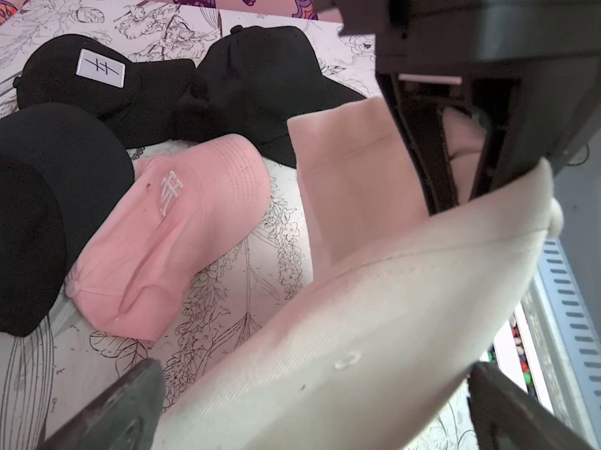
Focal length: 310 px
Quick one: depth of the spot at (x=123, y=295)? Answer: 306 mm.
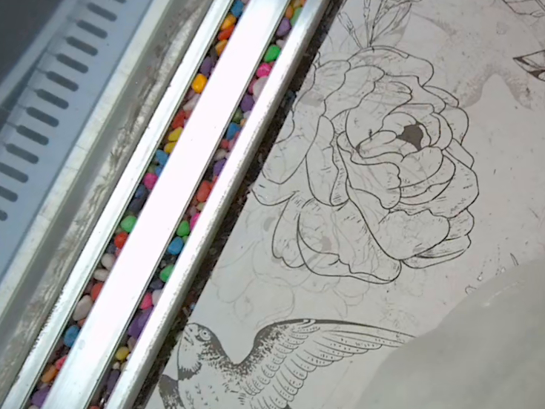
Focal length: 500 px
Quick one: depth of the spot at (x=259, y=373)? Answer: 291 mm.
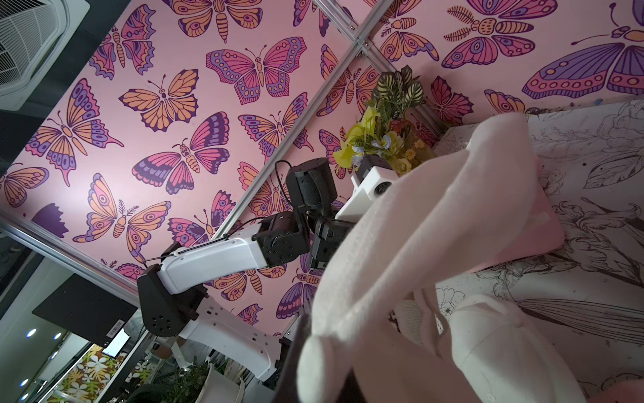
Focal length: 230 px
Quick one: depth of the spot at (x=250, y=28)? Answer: 661 mm.
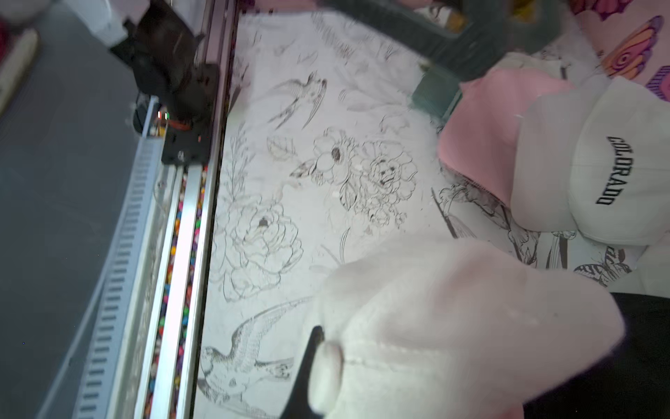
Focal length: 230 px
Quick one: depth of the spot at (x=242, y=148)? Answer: 391 mm.
